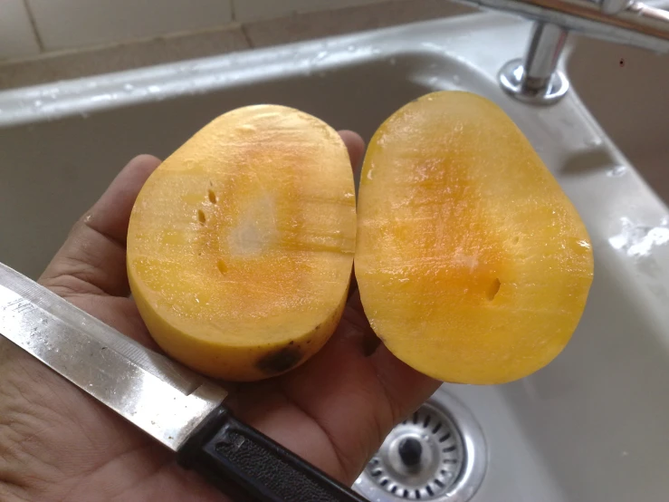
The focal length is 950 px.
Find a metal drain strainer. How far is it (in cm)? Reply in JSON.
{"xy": [428, 457], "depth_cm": 53.3}
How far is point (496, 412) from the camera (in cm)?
55.0
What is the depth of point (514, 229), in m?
0.446
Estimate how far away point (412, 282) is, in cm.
43.7
